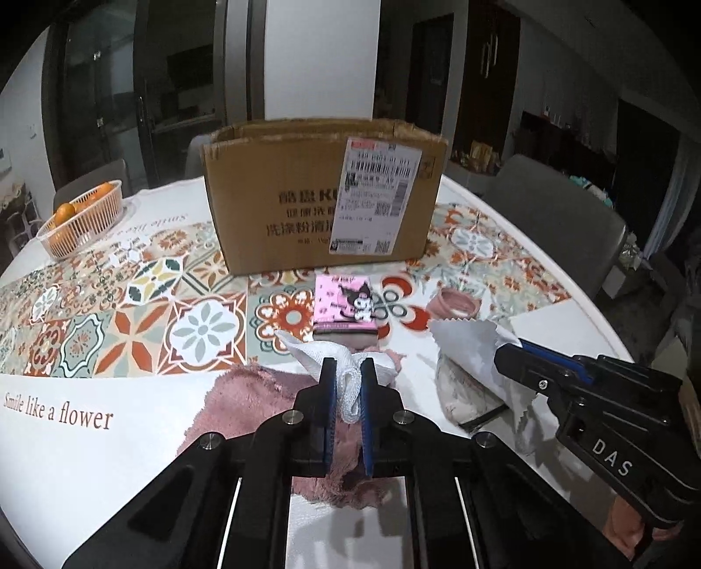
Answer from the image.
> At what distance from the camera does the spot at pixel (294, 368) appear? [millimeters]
~206 millimeters.
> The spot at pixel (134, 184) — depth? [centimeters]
~120 centimeters.
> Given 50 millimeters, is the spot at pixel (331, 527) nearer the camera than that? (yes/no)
No.
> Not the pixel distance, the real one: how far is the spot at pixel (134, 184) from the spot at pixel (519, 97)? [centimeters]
~344 centimeters.
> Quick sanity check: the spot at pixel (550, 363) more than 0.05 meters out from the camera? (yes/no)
Yes.
